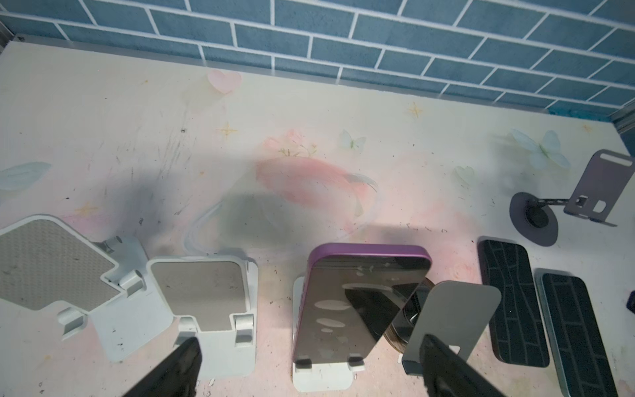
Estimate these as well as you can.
<question>Am I, at my fingertips, closer than 10 centimetres to the purple-rimmed phone at pixel [361, 302]? (yes/no)</question>
<answer>yes</answer>
<question>Am I, at my fingertips, closer than 30 centimetres to the white stand at pixel [323, 377]? (yes/no)</question>
<answer>yes</answer>
